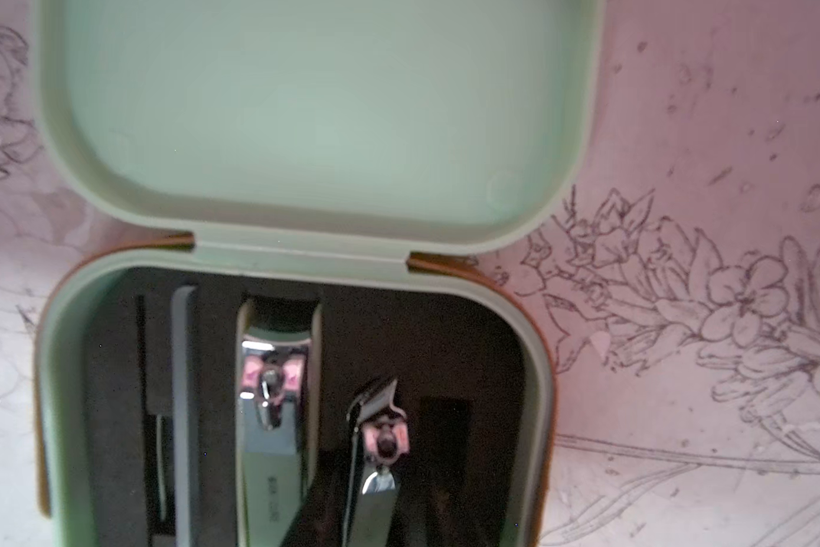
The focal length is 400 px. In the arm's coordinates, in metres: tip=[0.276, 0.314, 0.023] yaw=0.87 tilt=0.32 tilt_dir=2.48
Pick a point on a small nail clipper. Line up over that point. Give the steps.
Small nail clipper: at (371, 508)
Where the gripper would land: (385, 490)
Gap right in the picture ~ -0.003 m
Gap up in the picture ~ -0.005 m
Picture right, in the arm's axes = (cos(yaw), sin(yaw)) = (cos(0.87), sin(0.87)) = (0.645, 0.764)
Picture up, in the arm's axes = (-sin(yaw), cos(yaw)) = (-0.764, 0.645)
Move = gap right * picture right + gap up * picture up = -0.003 * (0.645, 0.764) + (-0.005) * (-0.764, 0.645) = (0.002, -0.006) m
New position = tip + move = (0.276, 0.314) + (0.002, -0.006) = (0.278, 0.308) m
Length of the move = sqrt(0.002**2 + (-0.006)**2) = 0.006 m
Already lined up (within 0.02 m)? 0.006 < 0.02, so yes
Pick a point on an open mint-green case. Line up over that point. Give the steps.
Open mint-green case: at (58, 409)
Where the gripper would land: (385, 490)
Gap right in the picture ~ -0.077 m
Gap up in the picture ~ 0.019 m
Picture right, in the arm's axes = (cos(yaw), sin(yaw)) = (cos(0.87), sin(0.87)) = (0.645, 0.764)
Picture up, in the arm's axes = (-sin(yaw), cos(yaw)) = (-0.764, 0.645)
Move = gap right * picture right + gap up * picture up = -0.077 * (0.645, 0.764) + 0.019 * (-0.764, 0.645) = (-0.064, -0.047) m
New position = tip + move = (0.276, 0.314) + (-0.064, -0.047) = (0.212, 0.267) m
Length of the move = sqrt((-0.064)**2 + (-0.047)**2) = 0.079 m
Already lined up (within 0.02 m)? 0.079 >= 0.02, so no
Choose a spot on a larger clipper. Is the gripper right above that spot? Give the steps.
Larger clipper: at (275, 440)
Where the gripper would land: (385, 490)
Gap right in the picture ~ -0.026 m
Gap up in the picture ~ 0.012 m
Picture right, in the arm's axes = (cos(yaw), sin(yaw)) = (cos(0.87), sin(0.87)) = (0.645, 0.764)
Picture up, in the arm's axes = (-sin(yaw), cos(yaw)) = (-0.764, 0.645)
Move = gap right * picture right + gap up * picture up = -0.026 * (0.645, 0.764) + 0.012 * (-0.764, 0.645) = (-0.026, -0.012) m
New position = tip + move = (0.276, 0.314) + (-0.026, -0.012) = (0.250, 0.302) m
Length of the move = sqrt((-0.026)**2 + (-0.012)**2) = 0.029 m
Lined up (within 0.02 m)? 0.029 >= 0.02, so no
